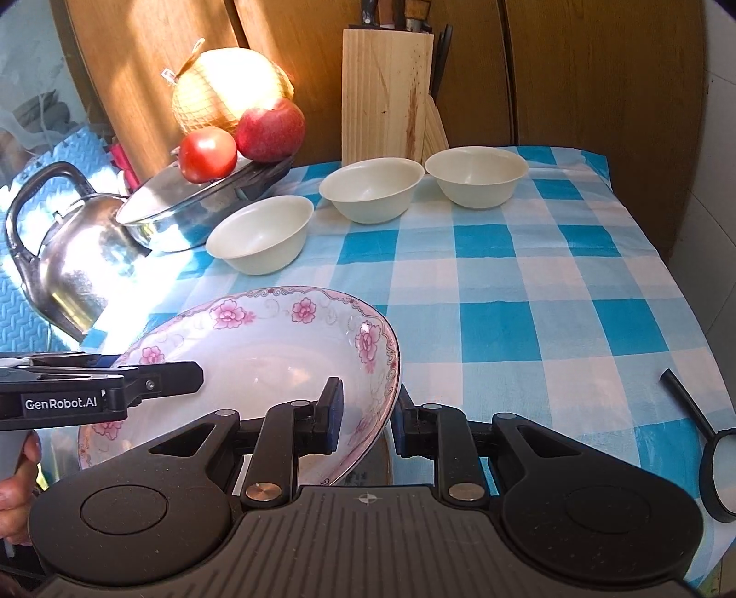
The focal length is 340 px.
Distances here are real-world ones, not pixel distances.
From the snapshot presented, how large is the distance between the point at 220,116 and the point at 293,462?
426 millimetres

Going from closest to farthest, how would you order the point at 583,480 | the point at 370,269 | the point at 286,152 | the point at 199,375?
1. the point at 583,480
2. the point at 199,375
3. the point at 370,269
4. the point at 286,152

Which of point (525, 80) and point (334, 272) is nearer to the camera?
point (334, 272)

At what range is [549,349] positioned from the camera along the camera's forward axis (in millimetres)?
213

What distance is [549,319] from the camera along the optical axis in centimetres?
23.1

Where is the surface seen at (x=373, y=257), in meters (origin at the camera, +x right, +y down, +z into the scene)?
(0.007, -0.050, 0.324)

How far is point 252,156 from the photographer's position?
0.357 m

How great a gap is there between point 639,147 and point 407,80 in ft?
1.311

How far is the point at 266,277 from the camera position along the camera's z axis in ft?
1.103

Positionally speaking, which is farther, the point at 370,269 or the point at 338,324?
the point at 370,269

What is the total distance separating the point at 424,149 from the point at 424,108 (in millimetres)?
58

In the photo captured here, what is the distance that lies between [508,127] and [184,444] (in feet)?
1.803

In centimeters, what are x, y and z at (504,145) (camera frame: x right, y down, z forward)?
(21.6, -25.8, 46.4)

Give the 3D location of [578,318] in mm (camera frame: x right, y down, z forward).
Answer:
(161, 6, 225)

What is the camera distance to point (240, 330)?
8.10 inches

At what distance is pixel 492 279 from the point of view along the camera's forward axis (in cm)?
27.2

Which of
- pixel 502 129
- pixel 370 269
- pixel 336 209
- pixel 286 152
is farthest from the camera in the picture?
pixel 502 129

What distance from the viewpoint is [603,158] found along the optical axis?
0.412 meters

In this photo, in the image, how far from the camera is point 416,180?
0.350 metres

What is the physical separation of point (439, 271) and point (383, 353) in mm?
163

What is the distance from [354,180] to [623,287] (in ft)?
1.031

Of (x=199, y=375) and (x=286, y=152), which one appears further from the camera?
(x=286, y=152)

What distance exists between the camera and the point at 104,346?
31.8 centimetres
